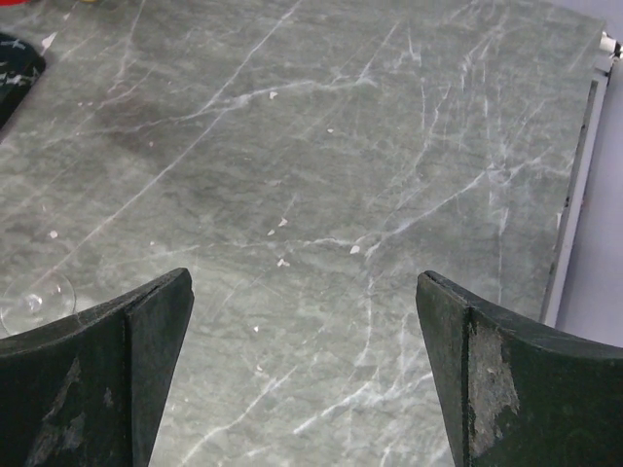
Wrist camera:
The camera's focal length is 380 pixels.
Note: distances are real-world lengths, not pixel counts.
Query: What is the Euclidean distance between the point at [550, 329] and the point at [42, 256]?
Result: About 42.9 centimeters, straight-line.
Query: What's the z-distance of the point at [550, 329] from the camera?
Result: Around 8.7 centimeters.
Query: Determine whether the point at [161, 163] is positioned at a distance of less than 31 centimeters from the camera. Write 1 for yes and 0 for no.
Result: 0
